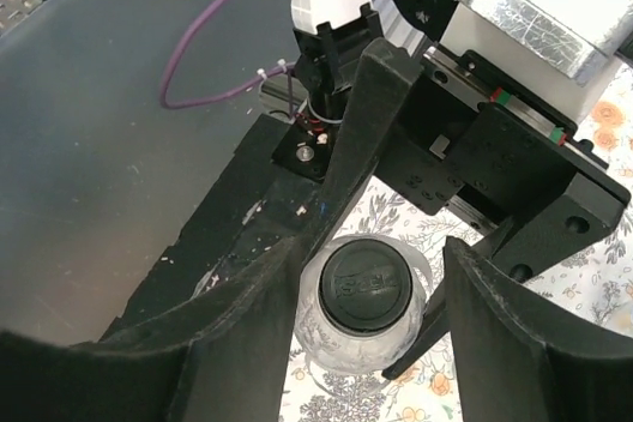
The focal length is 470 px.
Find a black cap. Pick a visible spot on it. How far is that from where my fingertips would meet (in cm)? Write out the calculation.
Where the fingertips would meet: pixel (372, 249), depth: about 14.9 cm
Black cap: pixel (367, 288), depth: about 14.3 cm
Forward = object depth - fingertip depth = 14.3 - 14.9 = -0.6 cm
Right of the fingertips: about -0.1 cm
Down from the fingertips: about 1.1 cm
Total distance = sqrt(forward^2 + right^2 + down^2) = sqrt((-0.6)^2 + (-0.1)^2 + 1.1^2) = 1.3 cm
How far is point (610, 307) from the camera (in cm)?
46.3
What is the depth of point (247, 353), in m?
0.086
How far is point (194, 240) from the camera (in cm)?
48.1
